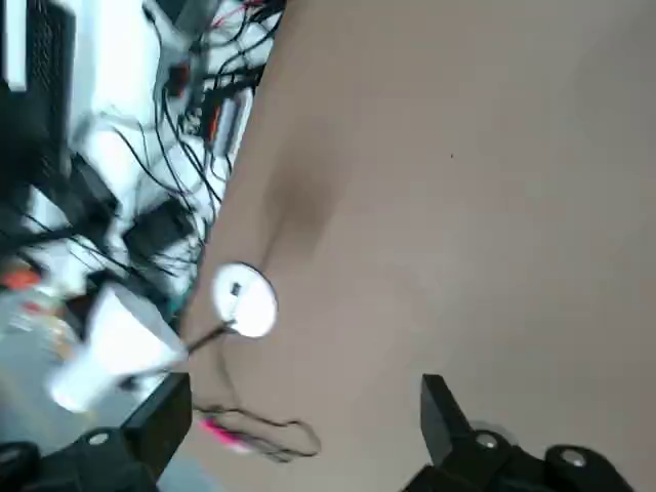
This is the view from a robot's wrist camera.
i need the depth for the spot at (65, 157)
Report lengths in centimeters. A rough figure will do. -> It's roughly 78 cm from the lens.
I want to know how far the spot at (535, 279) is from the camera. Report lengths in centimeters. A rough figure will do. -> That's 47 cm.
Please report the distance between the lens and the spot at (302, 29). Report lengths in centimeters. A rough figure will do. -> 53 cm.
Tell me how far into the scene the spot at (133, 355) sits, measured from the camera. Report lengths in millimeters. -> 417 mm or so.
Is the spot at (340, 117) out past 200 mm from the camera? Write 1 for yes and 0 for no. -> 1
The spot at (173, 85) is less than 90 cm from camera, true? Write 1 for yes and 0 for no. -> 1
